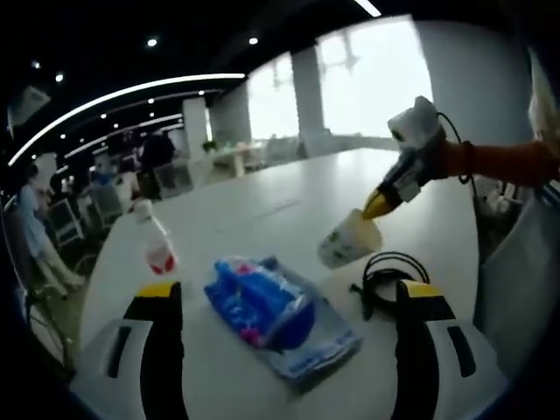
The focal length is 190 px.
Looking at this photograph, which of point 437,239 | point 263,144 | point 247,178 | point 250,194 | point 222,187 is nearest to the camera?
point 437,239

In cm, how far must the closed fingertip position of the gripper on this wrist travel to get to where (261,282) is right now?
14.5

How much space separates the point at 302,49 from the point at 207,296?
3659 millimetres

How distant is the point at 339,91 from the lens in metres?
2.31

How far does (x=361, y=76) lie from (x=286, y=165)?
1.94 metres

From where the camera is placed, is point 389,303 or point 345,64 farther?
point 345,64

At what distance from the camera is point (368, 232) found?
0.23 meters

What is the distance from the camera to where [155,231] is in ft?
0.74

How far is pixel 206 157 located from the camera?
2.96 meters

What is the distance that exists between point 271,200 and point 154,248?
468mm

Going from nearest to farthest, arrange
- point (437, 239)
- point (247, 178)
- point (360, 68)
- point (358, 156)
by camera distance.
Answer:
1. point (437, 239)
2. point (247, 178)
3. point (358, 156)
4. point (360, 68)

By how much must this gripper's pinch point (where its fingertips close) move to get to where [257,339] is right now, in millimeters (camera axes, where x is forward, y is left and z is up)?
(50, 32, -107)

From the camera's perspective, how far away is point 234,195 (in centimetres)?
76.3

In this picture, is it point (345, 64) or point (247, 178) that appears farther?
point (345, 64)

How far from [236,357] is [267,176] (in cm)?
92.2

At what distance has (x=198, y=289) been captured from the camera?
28.2 centimetres

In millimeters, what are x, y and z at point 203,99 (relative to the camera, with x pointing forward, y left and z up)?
(4768, 2665, 3351)

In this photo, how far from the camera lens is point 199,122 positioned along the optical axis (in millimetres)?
4839

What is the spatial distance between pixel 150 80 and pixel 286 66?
9.610 ft

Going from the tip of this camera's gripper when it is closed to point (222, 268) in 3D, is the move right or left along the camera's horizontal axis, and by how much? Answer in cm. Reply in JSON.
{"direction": "left", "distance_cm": 9.1}

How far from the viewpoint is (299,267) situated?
32.7 cm

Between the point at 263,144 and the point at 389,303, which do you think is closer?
the point at 389,303

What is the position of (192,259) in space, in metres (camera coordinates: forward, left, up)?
(0.367, 0.212, -0.122)

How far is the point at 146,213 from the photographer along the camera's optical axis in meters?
0.21

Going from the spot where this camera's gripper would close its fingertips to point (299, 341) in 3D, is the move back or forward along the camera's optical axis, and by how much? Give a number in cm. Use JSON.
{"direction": "forward", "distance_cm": 5.7}

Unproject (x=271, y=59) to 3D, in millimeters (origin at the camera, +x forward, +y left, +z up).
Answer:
(3038, 335, 3092)

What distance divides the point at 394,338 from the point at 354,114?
2708mm
